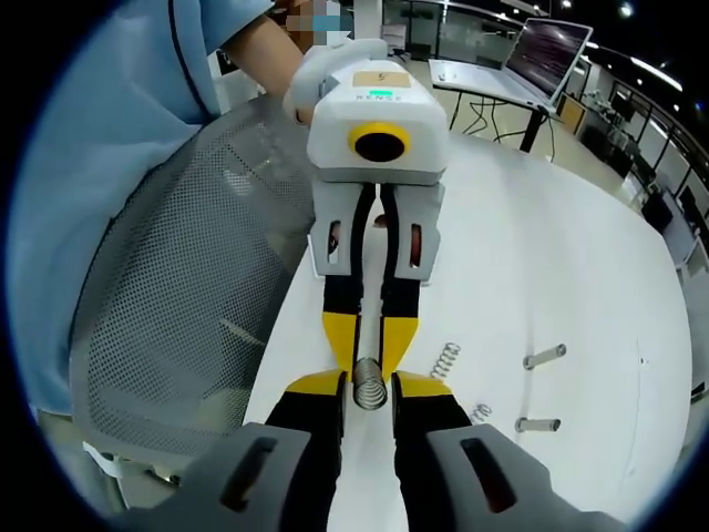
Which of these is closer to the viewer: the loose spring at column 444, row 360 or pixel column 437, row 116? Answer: I'd say pixel column 437, row 116.
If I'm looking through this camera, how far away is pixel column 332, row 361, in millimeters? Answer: Roughly 207 mm from the viewpoint.
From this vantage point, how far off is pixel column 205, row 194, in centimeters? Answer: Pixel column 205, row 194 sits about 19.6 cm away.
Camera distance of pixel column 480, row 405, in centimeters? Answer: Roughly 17.7 cm from the viewpoint.
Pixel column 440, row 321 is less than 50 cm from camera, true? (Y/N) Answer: Y.
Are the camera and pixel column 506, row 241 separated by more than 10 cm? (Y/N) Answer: Y.
